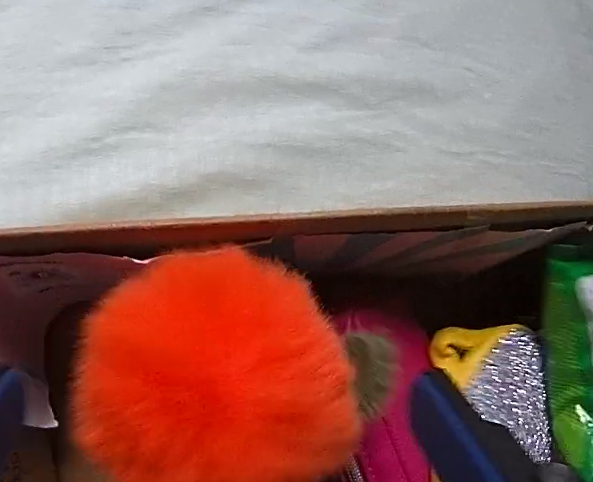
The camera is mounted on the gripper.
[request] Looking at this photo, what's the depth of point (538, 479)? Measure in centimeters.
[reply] 7.4
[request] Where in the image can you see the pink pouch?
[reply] (382, 465)
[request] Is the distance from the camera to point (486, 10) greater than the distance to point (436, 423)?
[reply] Yes
